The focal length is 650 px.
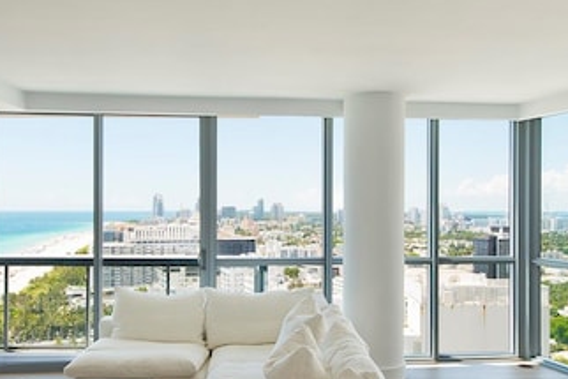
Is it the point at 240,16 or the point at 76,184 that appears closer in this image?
the point at 240,16

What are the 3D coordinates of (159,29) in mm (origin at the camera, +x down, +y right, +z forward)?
(-920, -718, 3846)

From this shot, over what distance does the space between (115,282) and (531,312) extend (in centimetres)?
422

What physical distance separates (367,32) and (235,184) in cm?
284

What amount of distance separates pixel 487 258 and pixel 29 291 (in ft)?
15.1

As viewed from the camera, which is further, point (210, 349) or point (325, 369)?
point (210, 349)

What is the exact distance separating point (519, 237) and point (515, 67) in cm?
238

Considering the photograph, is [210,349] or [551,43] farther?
[210,349]

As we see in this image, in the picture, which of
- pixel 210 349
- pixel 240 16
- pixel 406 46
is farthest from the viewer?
pixel 210 349

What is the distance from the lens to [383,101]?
5.82m

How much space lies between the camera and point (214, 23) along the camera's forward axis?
147 inches

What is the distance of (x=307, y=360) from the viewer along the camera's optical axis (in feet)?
8.93

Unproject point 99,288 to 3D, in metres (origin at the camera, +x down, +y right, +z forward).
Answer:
(0.96, -1.78, 6.23)

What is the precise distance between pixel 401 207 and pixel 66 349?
11.5ft

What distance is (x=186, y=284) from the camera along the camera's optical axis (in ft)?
20.8

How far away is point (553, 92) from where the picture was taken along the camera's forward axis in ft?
19.8

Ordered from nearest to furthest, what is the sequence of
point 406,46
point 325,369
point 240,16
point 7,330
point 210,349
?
point 325,369 → point 240,16 → point 406,46 → point 210,349 → point 7,330

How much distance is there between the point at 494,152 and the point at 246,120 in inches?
102

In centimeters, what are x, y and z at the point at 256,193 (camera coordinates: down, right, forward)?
(4, -27, 644)

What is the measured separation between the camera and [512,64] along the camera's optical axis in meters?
4.79

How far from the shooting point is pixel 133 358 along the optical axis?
4.57 m

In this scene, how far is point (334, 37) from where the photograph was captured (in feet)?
13.3

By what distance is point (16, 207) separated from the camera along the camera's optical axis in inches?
246
